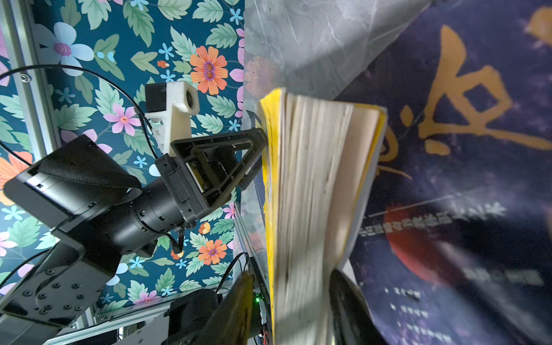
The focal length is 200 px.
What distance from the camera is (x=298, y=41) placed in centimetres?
22.5

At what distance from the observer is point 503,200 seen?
65 mm

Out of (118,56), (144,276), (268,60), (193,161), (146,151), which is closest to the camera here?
(193,161)

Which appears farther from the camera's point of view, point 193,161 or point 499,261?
point 193,161

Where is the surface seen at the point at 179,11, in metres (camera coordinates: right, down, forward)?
(-0.215, -0.341, 0.457)

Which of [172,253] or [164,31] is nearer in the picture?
[164,31]

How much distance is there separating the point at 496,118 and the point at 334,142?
54mm

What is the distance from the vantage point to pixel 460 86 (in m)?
0.069

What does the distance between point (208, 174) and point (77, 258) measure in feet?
0.512

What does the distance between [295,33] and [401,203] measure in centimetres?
21.7

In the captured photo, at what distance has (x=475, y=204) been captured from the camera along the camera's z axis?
72 mm

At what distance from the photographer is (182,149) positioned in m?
0.183

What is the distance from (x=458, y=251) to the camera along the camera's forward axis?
0.260ft

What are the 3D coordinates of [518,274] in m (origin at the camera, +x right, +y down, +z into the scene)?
(0.082, 0.033, 0.064)

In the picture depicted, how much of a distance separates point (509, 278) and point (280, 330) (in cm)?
9.3

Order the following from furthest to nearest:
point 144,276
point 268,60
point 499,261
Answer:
point 144,276 → point 268,60 → point 499,261

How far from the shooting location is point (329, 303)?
0.308 feet

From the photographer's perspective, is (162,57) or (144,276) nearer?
(162,57)

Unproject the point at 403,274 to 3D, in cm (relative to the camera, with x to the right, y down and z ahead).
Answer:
(6.7, 5.0, 10.3)

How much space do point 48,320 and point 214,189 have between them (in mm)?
205

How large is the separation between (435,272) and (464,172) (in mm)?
46

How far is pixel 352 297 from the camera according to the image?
0.244 ft

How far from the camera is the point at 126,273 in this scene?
60.5 cm
